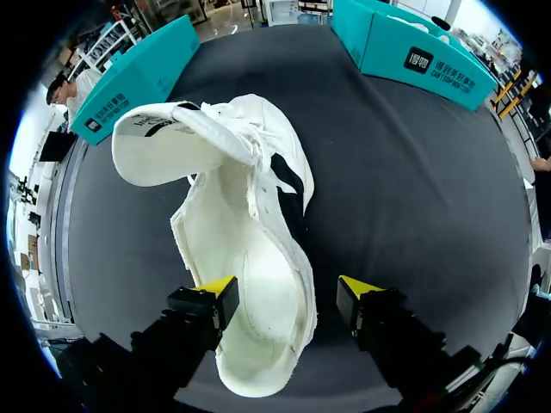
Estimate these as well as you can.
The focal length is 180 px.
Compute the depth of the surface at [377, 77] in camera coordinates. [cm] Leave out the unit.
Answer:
24.4
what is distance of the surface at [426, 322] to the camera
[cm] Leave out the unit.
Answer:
15.8
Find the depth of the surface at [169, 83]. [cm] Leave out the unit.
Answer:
25.8
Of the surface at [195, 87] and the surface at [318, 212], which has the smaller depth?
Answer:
surface at [318, 212]
